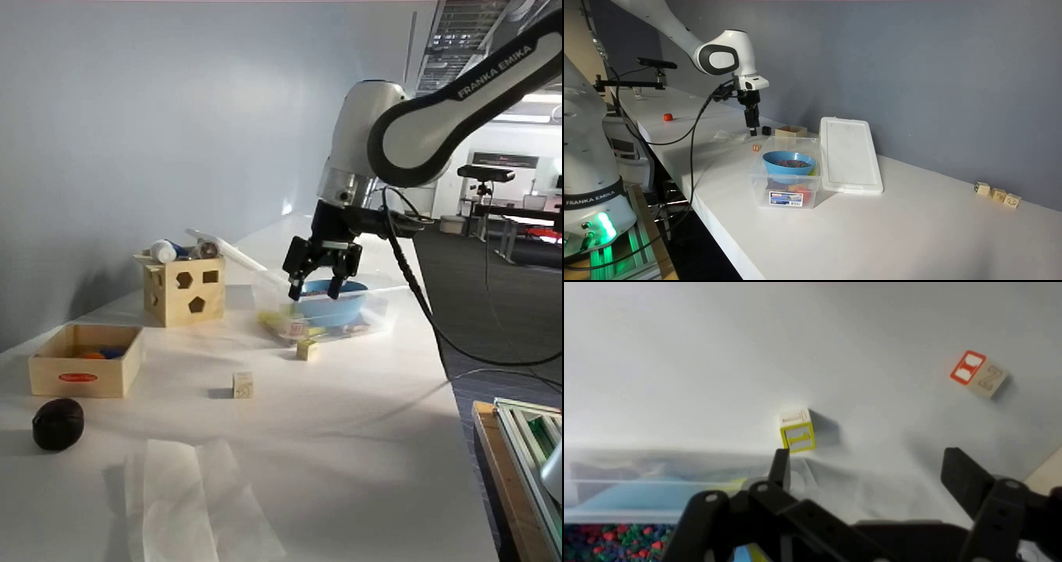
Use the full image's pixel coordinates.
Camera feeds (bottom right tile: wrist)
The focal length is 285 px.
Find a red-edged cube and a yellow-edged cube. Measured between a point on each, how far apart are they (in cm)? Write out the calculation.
Red-edged cube: at (978, 374), depth ≈ 26.0 cm
Yellow-edged cube: at (798, 431), depth ≈ 26.3 cm
Difference across the image ≈ 17.2 cm
Depth difference = 26.3 - 26.0 = 0.3 cm
Straight-line distance = sqrt(difference across the image^2 + depth difference^2) = sqrt(17.2^2 + 0.3^2) = 17.2 cm
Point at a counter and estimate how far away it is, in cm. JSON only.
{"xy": [719, 371], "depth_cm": 26.0}
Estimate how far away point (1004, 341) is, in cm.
28.0
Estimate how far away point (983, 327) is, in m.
0.27
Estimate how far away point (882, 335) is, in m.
0.26
